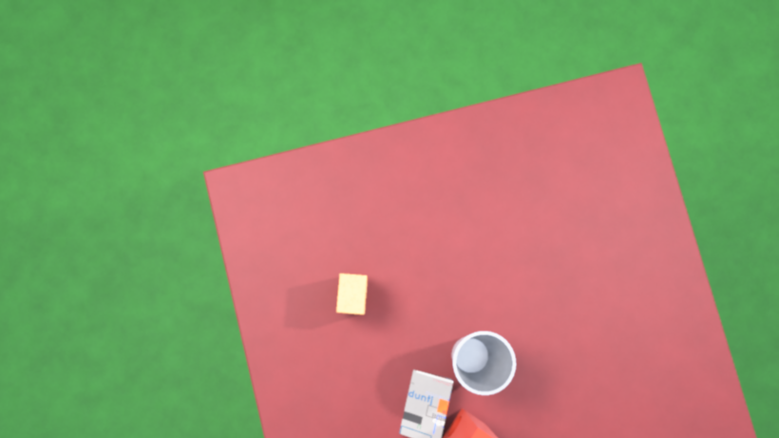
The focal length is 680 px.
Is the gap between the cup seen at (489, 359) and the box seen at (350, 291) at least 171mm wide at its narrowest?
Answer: No.
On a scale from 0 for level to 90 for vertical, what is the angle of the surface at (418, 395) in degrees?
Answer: Approximately 32°.
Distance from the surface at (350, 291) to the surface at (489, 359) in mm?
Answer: Approximately 200mm.
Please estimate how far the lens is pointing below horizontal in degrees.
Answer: Approximately 83°.
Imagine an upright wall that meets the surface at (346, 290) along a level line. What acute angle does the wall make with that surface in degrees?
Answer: Approximately 90°.
